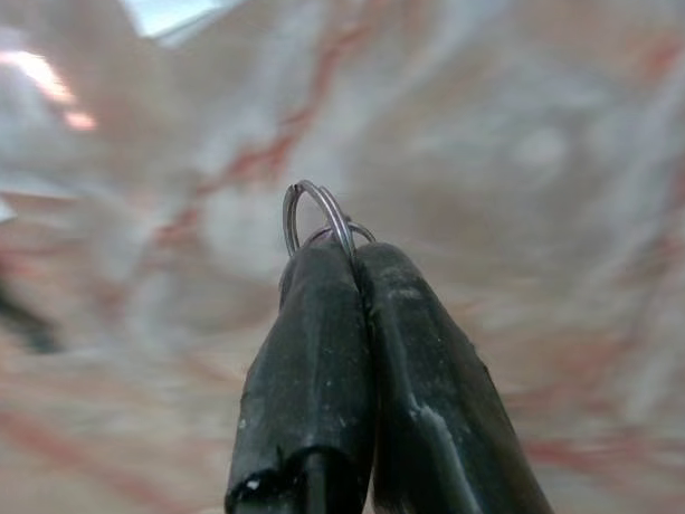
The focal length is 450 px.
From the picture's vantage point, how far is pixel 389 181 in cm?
22.1

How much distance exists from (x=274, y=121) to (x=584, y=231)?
0.170m

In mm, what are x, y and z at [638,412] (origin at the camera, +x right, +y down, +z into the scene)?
(198, 104, 302)

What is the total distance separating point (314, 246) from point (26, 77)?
0.191 m

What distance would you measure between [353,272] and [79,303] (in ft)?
0.761

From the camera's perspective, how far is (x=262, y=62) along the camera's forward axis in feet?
0.639

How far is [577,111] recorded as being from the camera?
206mm

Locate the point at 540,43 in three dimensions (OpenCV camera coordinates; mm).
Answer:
(86, -93, 192)

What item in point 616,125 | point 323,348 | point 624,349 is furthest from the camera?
point 624,349

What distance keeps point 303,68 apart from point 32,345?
0.757 ft

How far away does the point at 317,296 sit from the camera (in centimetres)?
6.7

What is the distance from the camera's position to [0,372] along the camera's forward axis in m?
0.280

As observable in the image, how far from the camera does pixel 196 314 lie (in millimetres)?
260

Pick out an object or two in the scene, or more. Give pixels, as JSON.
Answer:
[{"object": "thin metal key ring", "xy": [316, 215]}]

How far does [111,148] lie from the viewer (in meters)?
0.212

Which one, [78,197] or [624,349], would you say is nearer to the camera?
[78,197]

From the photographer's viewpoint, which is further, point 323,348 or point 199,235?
point 199,235

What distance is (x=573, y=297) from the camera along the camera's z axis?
0.256m
